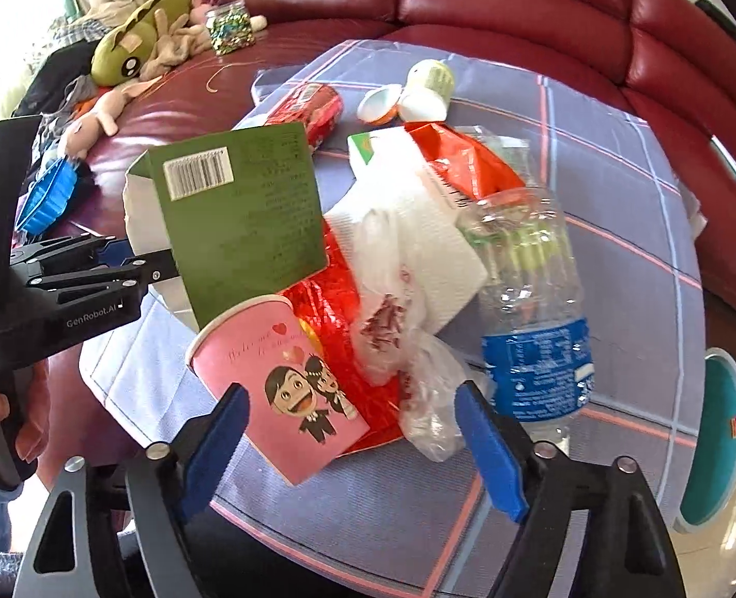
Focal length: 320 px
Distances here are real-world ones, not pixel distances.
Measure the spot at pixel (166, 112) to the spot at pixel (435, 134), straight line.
55.1cm.
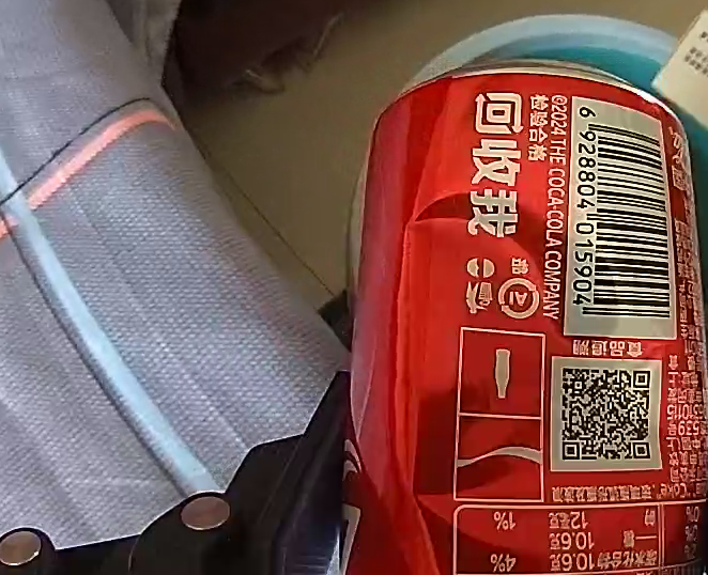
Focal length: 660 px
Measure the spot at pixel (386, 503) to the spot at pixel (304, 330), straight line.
10.0cm.
